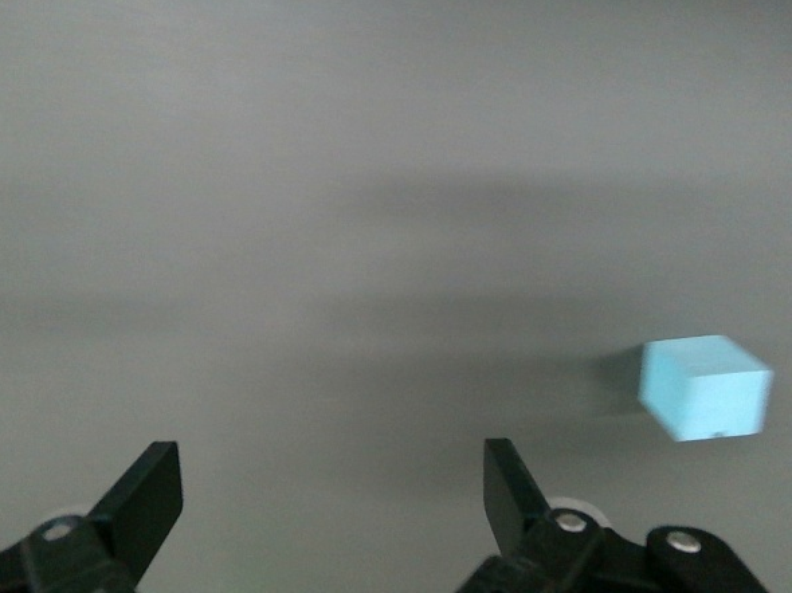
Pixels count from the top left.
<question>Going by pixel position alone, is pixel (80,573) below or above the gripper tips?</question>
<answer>In the photo, pixel (80,573) is below the gripper tips.</answer>
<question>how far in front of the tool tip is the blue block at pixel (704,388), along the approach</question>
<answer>About 21.7 centimeters.</answer>
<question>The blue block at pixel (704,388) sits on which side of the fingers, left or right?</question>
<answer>Pretty sure it's right.</answer>
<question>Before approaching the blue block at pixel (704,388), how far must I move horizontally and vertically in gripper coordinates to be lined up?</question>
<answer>The gripper should go 26.1 centimeters right and 4.0 centimeters down.</answer>
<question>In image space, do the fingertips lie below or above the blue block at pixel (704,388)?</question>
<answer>The fingertips appear below the blue block at pixel (704,388) in the 2D image.</answer>
